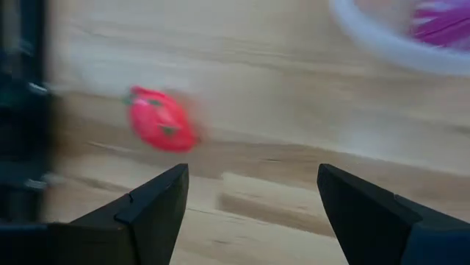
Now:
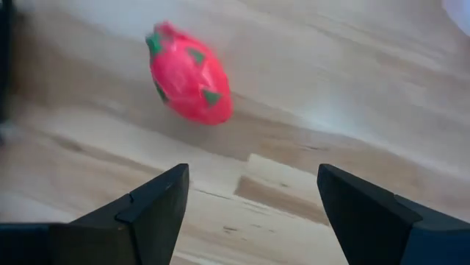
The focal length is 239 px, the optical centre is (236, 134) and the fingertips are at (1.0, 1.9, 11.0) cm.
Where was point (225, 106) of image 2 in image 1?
[186, 136]
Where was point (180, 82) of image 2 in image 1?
[146, 124]
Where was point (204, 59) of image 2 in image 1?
[163, 104]
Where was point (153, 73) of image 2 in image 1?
[130, 121]
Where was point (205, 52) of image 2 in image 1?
[166, 100]
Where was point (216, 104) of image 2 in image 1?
[174, 135]
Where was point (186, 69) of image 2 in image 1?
[149, 114]
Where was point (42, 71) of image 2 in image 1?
[72, 133]
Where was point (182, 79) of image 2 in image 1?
[148, 121]
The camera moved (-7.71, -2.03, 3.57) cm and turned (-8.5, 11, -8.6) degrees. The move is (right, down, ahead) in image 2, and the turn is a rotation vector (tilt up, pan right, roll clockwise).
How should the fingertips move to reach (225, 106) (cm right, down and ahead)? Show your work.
Match in image 1: (186, 136)
Lens distortion: small
With the camera's turn undone = (186, 136) rotated by (8.5, -11, 8.6) degrees = (138, 88)
Parallax in x = 138 - 225 = -87 px
Pixels from centre = 138 - 236 = -98 px
Depth = (focal length · move right - pixels from centre · move ahead) / parallax = (239 · (-7.71) - (-98) · 3.57) / (-87) = (-1842.69 - (-349.86)) / (-87) = -1492.83 / (-87) = 17.2 cm
Right of the camera = (x - centre x) · depth / focal length = (225 - 236) · 17.2 / 239 = -0.8 cm
Down from the camera = (y - centre y) · depth / focal length = (106 - 134) · 17.2 / 239 = -2.0 cm
From the fingertips = (right, down, depth) - fingertips = (-0.8, -2.0, 17.2) - (1.0, 1.9, 11.0) = (-1.8, -3.9, 6.2) cm
Between the fingers? no
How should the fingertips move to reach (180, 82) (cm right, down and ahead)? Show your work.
Match in image 1: (146, 124)
Lens distortion: small
With the camera's turn undone = (146, 124) rotated by (8.5, -11, 8.6) degrees = (92, 66)
Parallax in x = 92 - 180 = -88 px
Pixels from centre = 92 - 236 = -144 px
Depth = (focal length · move right - pixels from centre · move ahead) / parallax = (239 · (-7.71) - (-144) · 3.57) / (-88) = (-1842.69 - (-514.08)) / (-88) = -1328.61 / (-88) = 15.1 cm
Right of the camera = (x - centre x) · depth / focal length = (180 - 236) · 15.1 / 239 = -3.5 cm
Down from the camera = (y - centre y) · depth / focal length = (82 - 134) · 15.1 / 239 = -3.3 cm
From the fingertips = (right, down, depth) - fingertips = (-3.5, -3.3, 15.1) - (1.0, 1.9, 11.0) = (-4.5, -5.2, 4.1) cm
Between the fingers? no
